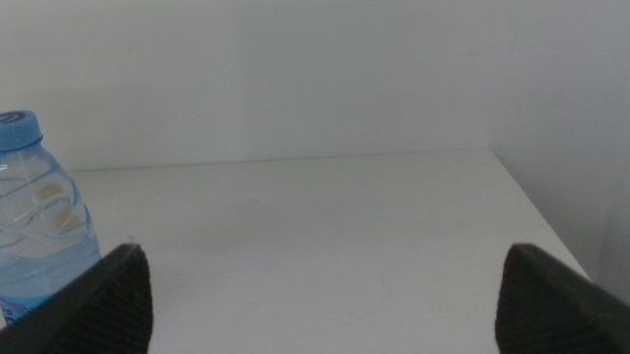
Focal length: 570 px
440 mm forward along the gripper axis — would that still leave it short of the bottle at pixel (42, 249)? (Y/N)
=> N.
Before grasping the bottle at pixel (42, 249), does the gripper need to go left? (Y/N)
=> Y.
